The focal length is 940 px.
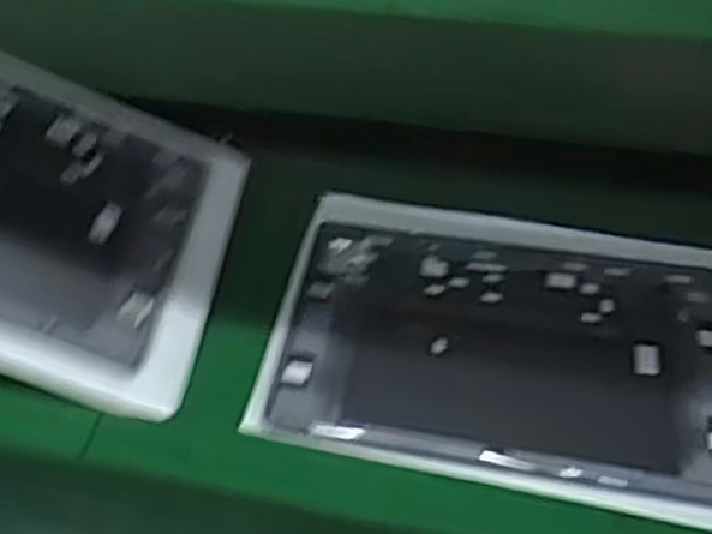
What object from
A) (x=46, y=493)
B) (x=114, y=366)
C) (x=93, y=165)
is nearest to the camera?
(x=46, y=493)

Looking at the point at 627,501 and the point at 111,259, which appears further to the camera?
the point at 111,259

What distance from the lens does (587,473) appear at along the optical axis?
1.676 feet

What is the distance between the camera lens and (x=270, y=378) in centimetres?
55.2

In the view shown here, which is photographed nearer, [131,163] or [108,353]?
[108,353]

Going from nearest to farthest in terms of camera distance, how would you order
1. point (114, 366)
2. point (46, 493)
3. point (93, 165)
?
point (46, 493) → point (114, 366) → point (93, 165)

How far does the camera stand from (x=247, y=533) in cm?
47.5

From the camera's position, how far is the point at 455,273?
620 millimetres

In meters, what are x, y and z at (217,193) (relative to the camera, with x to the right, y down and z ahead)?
(-0.093, -0.050, 0.631)

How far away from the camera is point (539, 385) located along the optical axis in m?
0.56

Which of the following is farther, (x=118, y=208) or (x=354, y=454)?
(x=118, y=208)

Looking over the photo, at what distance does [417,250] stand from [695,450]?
205 mm

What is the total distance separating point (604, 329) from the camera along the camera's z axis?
1.937 feet

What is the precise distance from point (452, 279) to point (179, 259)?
0.17 meters

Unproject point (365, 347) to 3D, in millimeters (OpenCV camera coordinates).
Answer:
(5, 48, 570)

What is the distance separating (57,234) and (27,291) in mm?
45

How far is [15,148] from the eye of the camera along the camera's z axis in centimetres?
58.2

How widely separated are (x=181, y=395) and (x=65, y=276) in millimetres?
102

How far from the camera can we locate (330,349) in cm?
56.8

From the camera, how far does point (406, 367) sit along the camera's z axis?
56.3 cm

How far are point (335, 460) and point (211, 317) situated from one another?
124 mm

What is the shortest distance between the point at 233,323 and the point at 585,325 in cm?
21.4

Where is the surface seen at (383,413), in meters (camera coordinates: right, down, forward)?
(0.015, 0.082, 0.539)
